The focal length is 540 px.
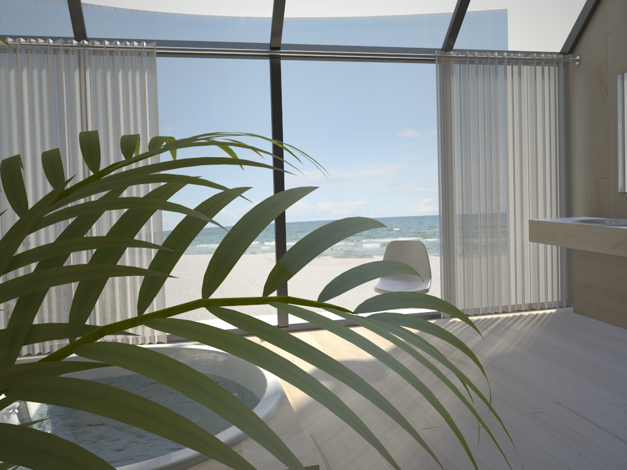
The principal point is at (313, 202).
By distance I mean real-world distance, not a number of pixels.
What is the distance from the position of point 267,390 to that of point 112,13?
1274cm

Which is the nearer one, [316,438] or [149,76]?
[316,438]

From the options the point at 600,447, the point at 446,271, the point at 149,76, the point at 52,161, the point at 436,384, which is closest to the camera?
the point at 52,161

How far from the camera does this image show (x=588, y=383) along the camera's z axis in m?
2.88

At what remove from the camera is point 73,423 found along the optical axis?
252cm

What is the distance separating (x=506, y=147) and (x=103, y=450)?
3486mm

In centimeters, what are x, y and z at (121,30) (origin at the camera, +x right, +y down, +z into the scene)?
(-466, -419, 1317)

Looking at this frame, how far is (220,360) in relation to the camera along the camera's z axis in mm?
3101

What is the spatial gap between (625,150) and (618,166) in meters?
0.14

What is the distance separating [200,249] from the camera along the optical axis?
13983 millimetres

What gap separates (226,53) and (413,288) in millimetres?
2084

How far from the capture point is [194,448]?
217 millimetres

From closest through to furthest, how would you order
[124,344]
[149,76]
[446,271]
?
[124,344] < [149,76] < [446,271]

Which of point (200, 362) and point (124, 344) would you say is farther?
point (200, 362)

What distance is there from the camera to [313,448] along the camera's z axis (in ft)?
7.41

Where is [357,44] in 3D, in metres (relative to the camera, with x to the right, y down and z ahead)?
(1.16, -4.19, 14.40)

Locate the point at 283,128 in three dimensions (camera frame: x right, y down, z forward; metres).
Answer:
(-0.79, -1.97, 14.34)

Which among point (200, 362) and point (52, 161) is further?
point (200, 362)

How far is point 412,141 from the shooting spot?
14.4 m

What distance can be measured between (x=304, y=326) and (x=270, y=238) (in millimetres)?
10339

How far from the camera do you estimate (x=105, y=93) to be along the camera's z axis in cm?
367

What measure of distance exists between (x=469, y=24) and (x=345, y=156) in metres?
4.75

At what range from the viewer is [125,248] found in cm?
36
